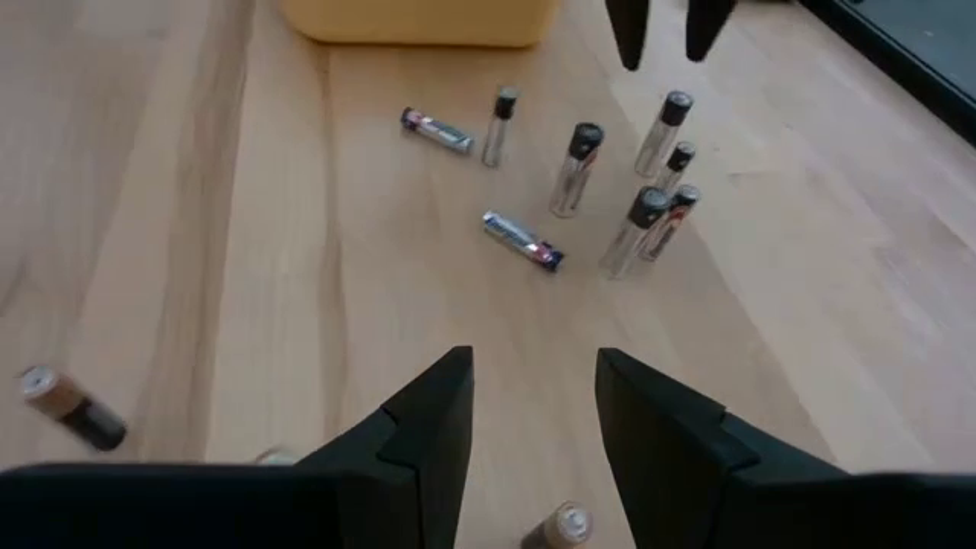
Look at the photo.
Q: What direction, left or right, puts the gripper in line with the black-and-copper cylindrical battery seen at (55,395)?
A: left
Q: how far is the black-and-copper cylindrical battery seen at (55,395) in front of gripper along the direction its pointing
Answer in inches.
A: 0.5 in
